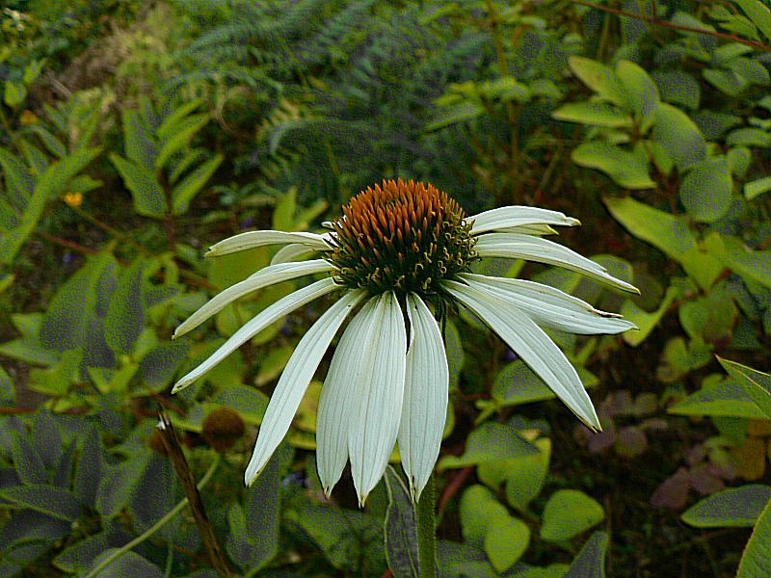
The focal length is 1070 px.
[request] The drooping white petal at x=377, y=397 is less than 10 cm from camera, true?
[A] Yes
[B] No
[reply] B
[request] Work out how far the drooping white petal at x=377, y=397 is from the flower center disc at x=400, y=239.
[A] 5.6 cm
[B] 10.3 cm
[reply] A
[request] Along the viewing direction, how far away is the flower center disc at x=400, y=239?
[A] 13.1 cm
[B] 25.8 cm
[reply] B
